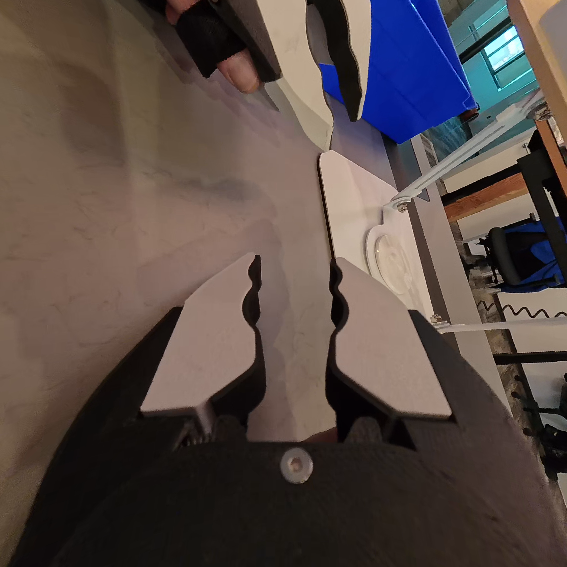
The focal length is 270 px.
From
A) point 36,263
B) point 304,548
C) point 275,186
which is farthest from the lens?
point 275,186

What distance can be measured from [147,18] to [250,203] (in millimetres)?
127

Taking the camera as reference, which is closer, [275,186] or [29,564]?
[29,564]

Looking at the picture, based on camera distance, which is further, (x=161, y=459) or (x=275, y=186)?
(x=275, y=186)

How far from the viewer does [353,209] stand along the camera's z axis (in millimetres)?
259

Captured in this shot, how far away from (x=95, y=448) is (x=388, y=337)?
76 mm

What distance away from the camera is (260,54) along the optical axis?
116 mm

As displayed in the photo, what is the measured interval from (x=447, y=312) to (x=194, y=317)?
36.3 cm

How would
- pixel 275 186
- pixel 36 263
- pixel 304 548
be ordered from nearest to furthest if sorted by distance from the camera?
1. pixel 304 548
2. pixel 36 263
3. pixel 275 186

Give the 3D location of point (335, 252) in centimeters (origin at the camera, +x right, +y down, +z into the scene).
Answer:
(4.4, -2.7, 22.0)

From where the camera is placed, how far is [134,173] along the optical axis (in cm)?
13.7

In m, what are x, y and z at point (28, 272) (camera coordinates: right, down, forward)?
(-0.092, -0.004, 0.104)

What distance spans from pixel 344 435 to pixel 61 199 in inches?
7.53

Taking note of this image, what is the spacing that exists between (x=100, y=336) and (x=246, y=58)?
0.470 ft

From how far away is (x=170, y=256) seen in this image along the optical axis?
138 millimetres

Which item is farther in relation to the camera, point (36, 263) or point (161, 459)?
point (36, 263)

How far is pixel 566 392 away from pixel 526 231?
1.978 metres

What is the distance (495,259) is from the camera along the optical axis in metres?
2.218

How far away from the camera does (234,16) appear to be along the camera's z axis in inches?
4.15

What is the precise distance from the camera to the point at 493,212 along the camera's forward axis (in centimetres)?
322.1

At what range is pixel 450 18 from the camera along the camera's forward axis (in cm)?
453.7

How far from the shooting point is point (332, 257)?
0.733 ft

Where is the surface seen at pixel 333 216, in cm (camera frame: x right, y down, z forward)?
(4.5, -6.0, 23.5)
